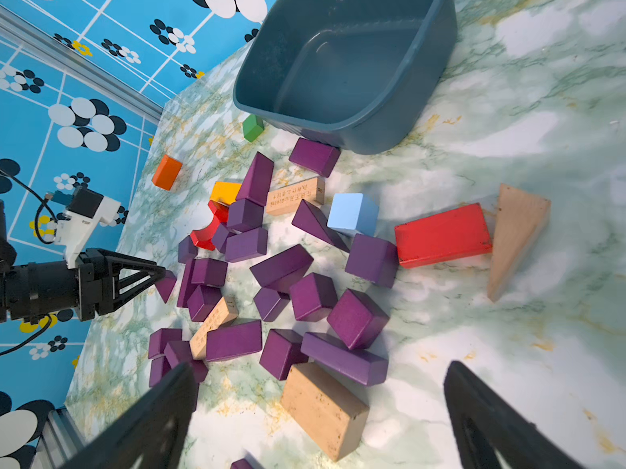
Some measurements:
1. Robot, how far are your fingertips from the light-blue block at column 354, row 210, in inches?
About 5.6 in.
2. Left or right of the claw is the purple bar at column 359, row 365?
I'm going with right.
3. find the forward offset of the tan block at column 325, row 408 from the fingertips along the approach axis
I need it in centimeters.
Looks like 5.0 cm.
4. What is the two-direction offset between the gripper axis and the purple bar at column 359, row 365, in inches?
Shift 1.2 in right and 2.8 in down.
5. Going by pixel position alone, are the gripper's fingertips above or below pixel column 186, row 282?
In the frame, the gripper's fingertips are below pixel column 186, row 282.
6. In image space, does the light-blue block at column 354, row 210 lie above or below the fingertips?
In the picture, the light-blue block at column 354, row 210 is above the fingertips.
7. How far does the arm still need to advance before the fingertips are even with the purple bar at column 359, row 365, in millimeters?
59 mm forward.
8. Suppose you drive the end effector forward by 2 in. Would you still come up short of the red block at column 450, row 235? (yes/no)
yes
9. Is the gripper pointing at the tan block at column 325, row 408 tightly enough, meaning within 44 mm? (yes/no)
no
